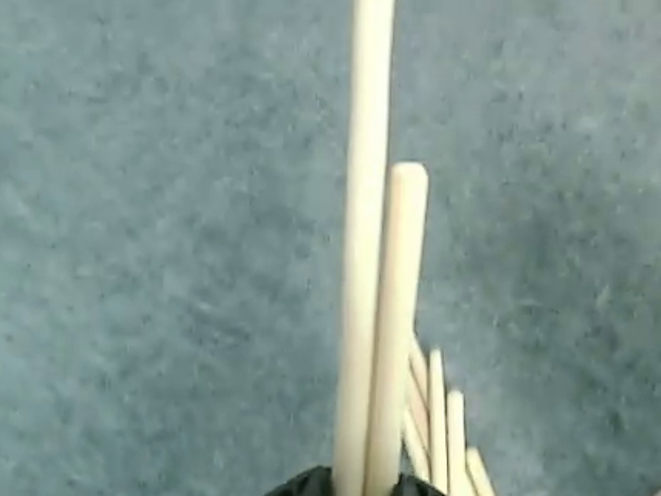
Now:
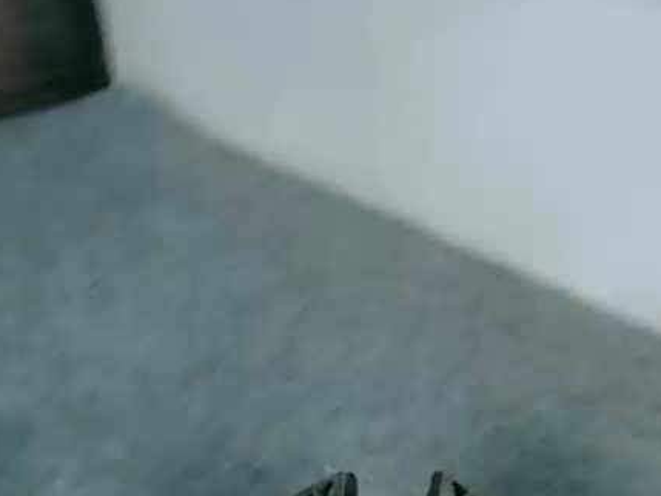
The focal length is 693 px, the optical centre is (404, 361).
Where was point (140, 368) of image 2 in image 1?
[35, 81]
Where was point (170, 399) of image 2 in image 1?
[79, 126]
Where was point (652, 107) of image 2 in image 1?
out of view
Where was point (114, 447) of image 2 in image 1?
[11, 197]
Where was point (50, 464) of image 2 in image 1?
out of view
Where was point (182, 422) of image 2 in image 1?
[98, 159]
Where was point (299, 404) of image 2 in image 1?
[256, 130]
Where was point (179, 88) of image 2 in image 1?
out of view
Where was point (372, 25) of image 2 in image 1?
out of view
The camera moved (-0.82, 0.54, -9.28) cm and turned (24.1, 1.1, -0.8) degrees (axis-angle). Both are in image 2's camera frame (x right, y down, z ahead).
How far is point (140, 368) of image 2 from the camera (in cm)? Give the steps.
Same point in image 1: (35, 81)
Lens distortion: small
Without the rotation = (35, 81) rotated by (-24.1, -1.1, 0.8) degrees = (48, 380)
Disparity in x = 48 - 140 = -92 px
Pixels from centre = 48 - 404 = -356 px
Depth = (focal length · move right - pixels from centre · move ahead) / disparity = (693 · (-0.82) - (-356) · (-9.28)) / (-92) = (-568.26 - 3303.68) / (-92) = -3871.94 / (-92) = 42.1 cm
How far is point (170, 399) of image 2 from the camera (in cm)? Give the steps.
Same point in image 1: (79, 126)
Lens distortion: small
Without the rotation = (79, 126) rotated by (-24.1, -1.1, 0.8) degrees = (81, 421)
Disparity in x = 81 - 170 = -89 px
Pixels from centre = 81 - 404 = -323 px
Depth = (focal length · move right - pixels from centre · move ahead) / disparity = (693 · (-0.82) - (-323) · (-9.28)) / (-89) = (-568.26 - 2997.44) / (-89) = -3565.7 / (-89) = 40.1 cm
